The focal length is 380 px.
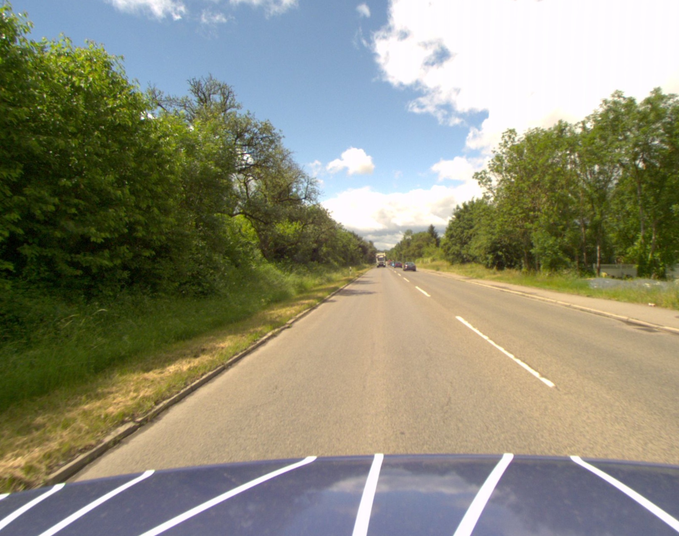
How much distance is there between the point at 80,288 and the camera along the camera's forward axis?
9.40 meters

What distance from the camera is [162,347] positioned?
7925 millimetres

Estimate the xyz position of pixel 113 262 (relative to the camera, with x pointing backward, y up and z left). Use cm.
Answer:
(-999, 15, 541)

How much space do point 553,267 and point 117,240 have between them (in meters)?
25.4

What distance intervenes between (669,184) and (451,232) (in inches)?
1164

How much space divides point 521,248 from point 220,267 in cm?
3082

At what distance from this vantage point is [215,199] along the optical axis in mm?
16962

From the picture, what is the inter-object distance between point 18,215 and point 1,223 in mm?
275

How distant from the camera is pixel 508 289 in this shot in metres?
20.5

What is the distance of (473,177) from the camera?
118ft

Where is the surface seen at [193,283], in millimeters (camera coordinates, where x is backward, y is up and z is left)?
(-14222, -548, 5056)

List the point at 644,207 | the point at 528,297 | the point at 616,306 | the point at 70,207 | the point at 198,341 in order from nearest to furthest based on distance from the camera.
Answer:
the point at 70,207
the point at 198,341
the point at 616,306
the point at 528,297
the point at 644,207

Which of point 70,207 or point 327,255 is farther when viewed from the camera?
point 327,255

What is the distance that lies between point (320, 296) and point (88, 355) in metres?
10.3

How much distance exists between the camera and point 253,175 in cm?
2523

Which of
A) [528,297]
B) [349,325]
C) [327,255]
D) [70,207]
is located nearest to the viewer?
[70,207]

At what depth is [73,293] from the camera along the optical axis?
31.0 feet

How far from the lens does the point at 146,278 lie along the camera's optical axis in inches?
460

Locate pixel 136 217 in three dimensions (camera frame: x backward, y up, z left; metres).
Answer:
(-10.25, 1.29, 5.02)

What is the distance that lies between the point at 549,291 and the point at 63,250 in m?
19.2

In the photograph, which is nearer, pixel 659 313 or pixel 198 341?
pixel 198 341

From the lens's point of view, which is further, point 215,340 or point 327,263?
point 327,263

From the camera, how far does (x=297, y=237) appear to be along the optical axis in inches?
1205
